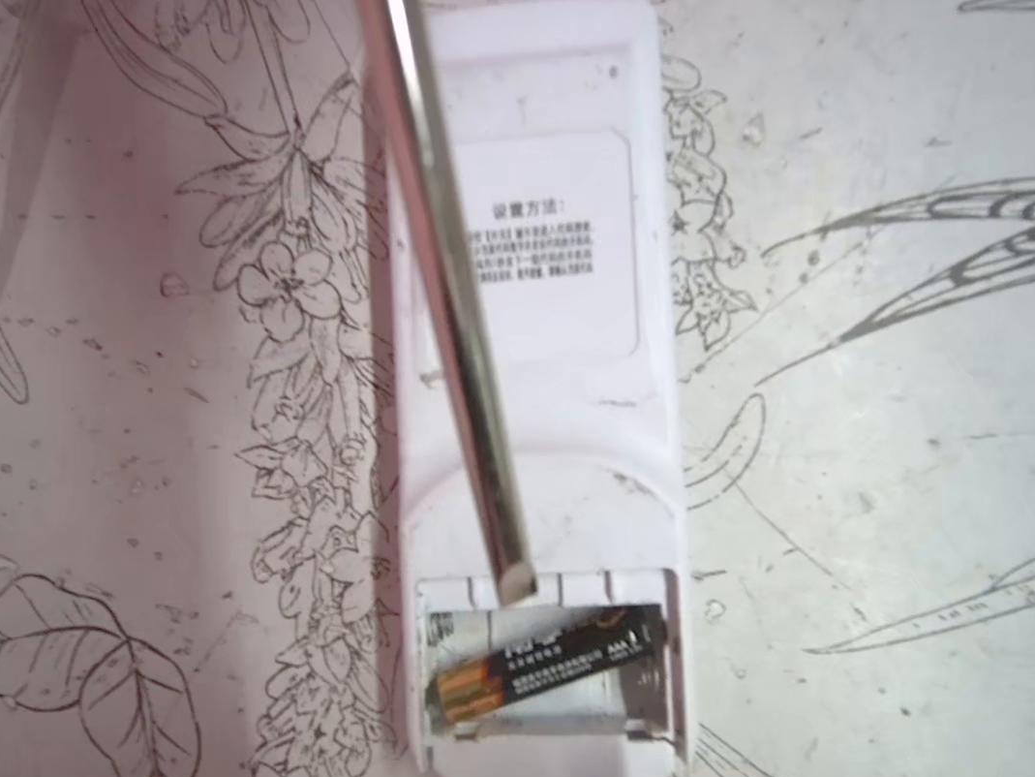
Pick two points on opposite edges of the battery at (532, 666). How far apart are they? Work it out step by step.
Real span ≈ 4.6 cm
Edges: (438, 702), (659, 620)
Span in the image = √((659 − 438)² + (702 − 620)²) = 236 px
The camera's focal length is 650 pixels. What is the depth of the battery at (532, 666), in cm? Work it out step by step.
Depth = focal length × real span / span in the image = 650 × 4.6 / 236 = 12.7 cm
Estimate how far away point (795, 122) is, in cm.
13.9
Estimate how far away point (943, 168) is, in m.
0.137
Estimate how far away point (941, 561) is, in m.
0.135
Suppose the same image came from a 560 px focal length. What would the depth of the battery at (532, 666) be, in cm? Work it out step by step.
Depth = focal length × real span / span in the image = 560 × 4.6 / 236 = 10.9 cm
